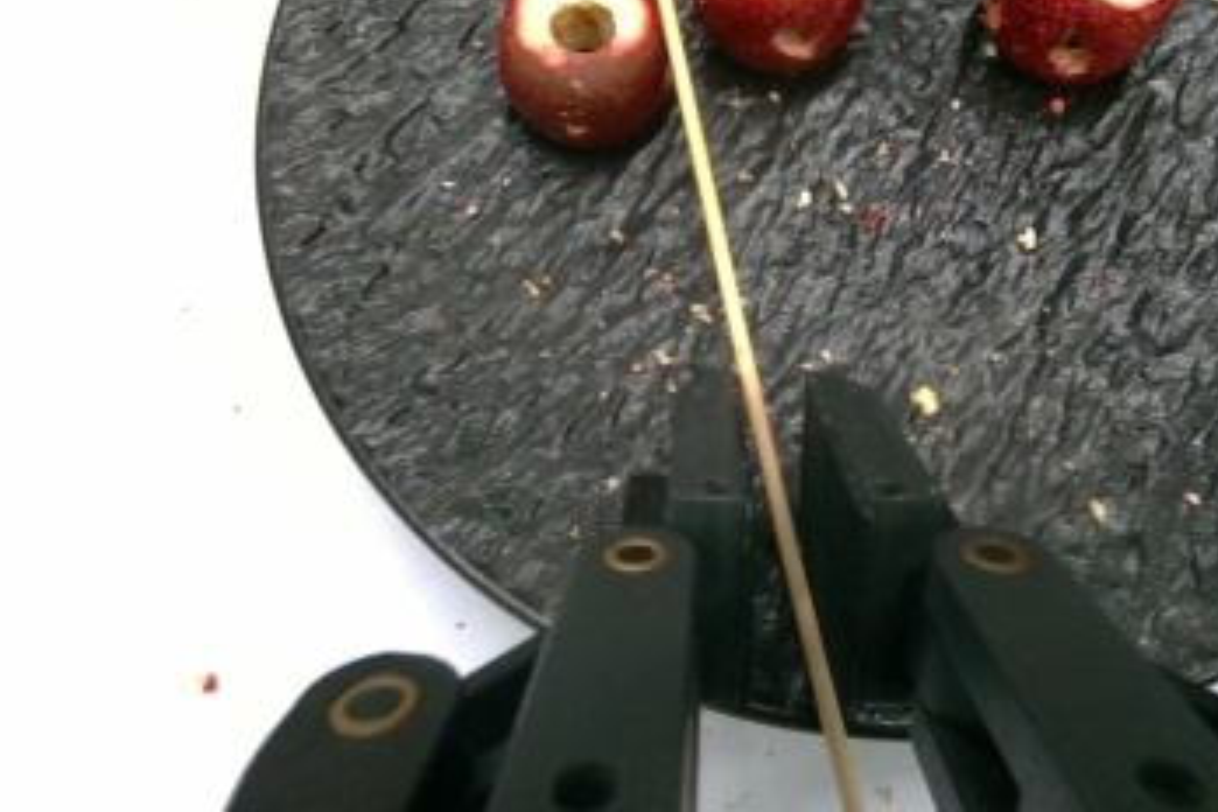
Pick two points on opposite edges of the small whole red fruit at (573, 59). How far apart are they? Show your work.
Real size ≈ 2.8 cm
Edges: (498, 59), (666, 59)
Size in the image = 666 − 498 = 168 px
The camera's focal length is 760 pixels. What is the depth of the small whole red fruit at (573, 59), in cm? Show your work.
Depth = focal length × real size / size in the image = 760 × 2.8 / 168 = 12.7 cm
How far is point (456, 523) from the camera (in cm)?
11.0
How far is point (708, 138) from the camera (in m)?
0.14
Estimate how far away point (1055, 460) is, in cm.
11.6
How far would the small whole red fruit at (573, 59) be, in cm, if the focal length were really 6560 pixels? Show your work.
Depth = focal length × real size / size in the image = 6560 × 2.8 / 168 = 109.3 cm
